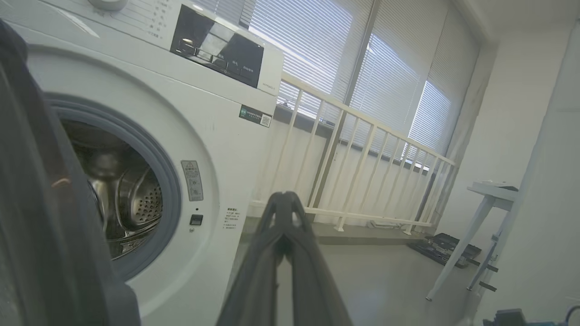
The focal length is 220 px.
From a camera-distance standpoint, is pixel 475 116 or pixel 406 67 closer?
pixel 406 67

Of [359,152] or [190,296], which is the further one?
[359,152]

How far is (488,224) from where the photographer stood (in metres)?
2.250

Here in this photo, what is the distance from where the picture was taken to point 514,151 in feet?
7.513

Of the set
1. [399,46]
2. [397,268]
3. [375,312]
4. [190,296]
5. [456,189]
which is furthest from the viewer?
[456,189]

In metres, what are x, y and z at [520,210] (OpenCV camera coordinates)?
(1.081, 0.241, 1.005)

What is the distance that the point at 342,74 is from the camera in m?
1.704

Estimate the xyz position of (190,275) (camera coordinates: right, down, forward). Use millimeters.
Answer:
(-193, 228, 433)

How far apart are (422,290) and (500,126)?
2.223 meters

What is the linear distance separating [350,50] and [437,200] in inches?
77.51

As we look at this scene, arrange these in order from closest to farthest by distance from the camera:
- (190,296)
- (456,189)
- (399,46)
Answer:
1. (190,296)
2. (399,46)
3. (456,189)

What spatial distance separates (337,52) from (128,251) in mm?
1692

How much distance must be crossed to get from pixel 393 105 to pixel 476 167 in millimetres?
1409

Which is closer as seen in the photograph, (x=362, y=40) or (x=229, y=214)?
(x=229, y=214)

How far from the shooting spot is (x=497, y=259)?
1031 mm

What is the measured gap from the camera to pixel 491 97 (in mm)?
2566

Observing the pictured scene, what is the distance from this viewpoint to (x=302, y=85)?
1.360 meters

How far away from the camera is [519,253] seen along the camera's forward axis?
98.3cm

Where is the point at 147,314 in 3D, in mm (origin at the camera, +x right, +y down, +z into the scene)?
(-264, 288, 404)

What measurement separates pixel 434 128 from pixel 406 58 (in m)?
0.894

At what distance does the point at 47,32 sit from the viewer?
26.7 cm

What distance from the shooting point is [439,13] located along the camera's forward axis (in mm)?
2140

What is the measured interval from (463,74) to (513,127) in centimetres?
79.1
